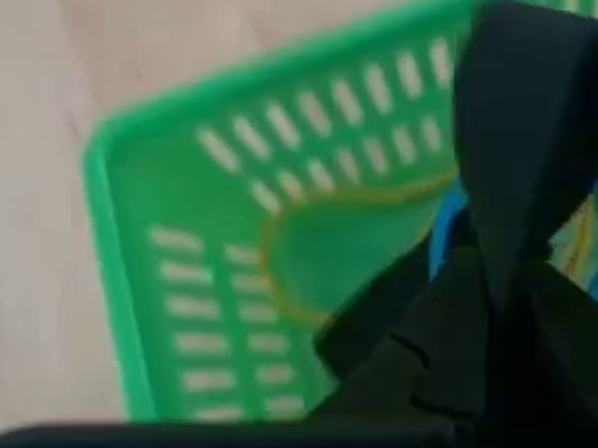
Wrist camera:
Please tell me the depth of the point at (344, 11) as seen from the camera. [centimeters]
19.2
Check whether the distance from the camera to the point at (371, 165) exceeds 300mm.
No.
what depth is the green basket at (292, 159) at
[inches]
6.1
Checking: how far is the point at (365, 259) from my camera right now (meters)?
0.170
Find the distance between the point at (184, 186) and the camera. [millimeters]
148
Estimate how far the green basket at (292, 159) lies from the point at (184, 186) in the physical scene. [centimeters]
2.4
